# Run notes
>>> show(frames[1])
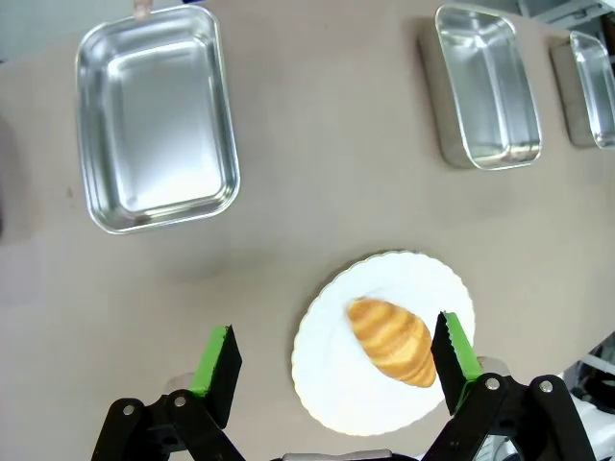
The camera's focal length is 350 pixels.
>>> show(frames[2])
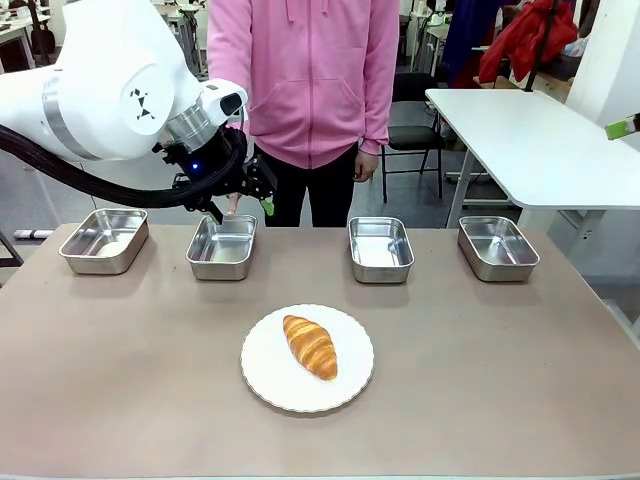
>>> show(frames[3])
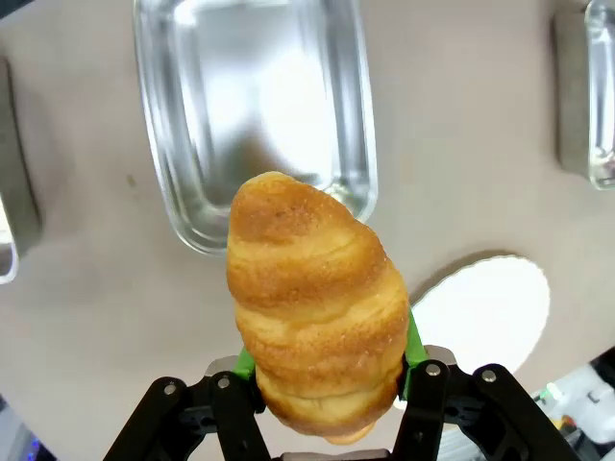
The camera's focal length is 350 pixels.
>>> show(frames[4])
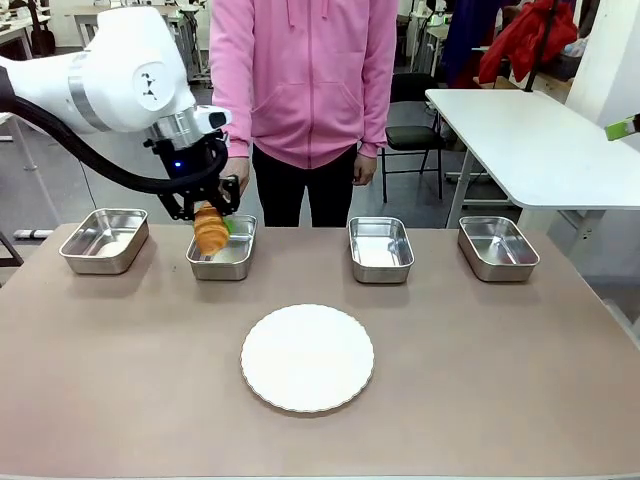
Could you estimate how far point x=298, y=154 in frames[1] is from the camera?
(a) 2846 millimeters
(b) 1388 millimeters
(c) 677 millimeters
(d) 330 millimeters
d
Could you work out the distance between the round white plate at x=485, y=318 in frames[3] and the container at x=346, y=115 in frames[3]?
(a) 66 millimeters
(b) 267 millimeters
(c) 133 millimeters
b
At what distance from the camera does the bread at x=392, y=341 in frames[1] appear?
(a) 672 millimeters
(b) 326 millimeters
b
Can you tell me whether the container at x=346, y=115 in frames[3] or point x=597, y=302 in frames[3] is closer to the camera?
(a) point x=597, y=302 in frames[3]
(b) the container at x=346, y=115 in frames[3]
b
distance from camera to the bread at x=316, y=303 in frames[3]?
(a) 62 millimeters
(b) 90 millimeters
b
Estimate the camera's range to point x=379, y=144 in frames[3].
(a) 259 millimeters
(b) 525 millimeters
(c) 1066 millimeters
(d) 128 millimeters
a
